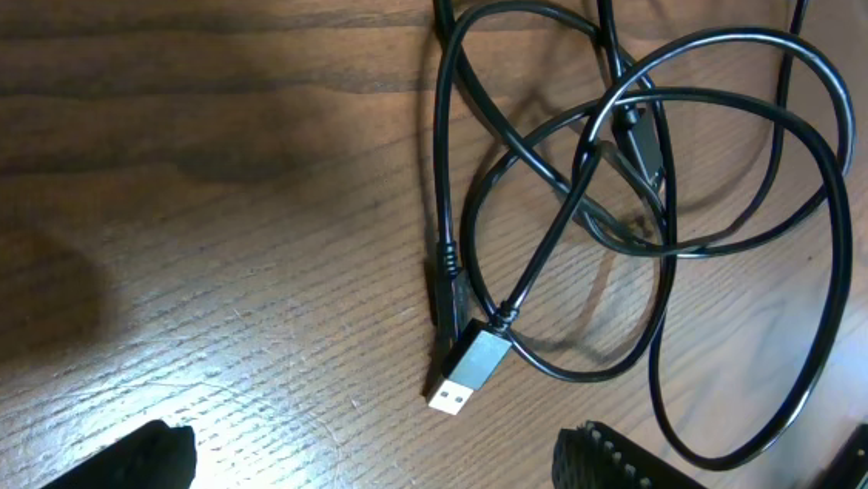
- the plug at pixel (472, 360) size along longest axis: 3.3 centimeters
